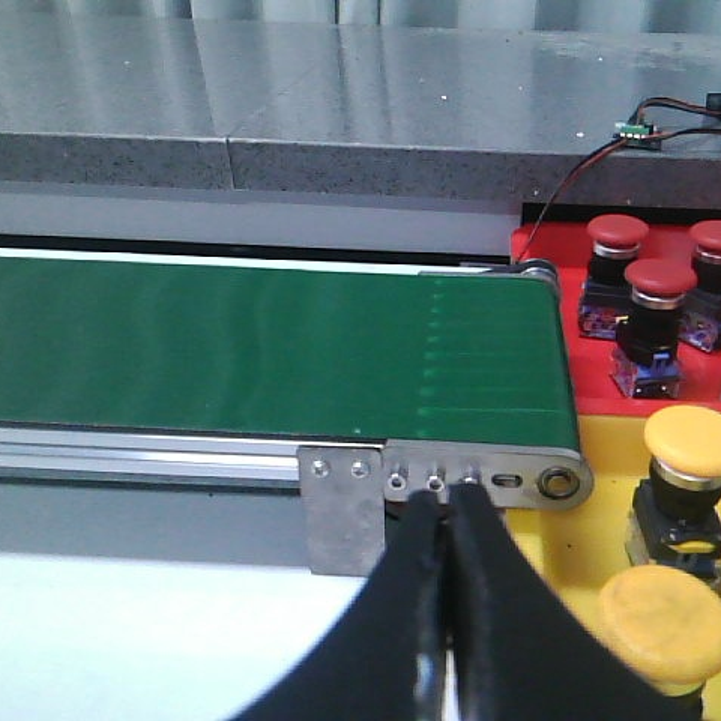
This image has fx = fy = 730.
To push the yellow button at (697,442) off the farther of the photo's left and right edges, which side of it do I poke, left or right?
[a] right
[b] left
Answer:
a
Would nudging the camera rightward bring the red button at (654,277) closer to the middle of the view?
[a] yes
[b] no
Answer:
a
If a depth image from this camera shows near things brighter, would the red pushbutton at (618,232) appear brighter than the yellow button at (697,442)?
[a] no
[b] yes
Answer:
a
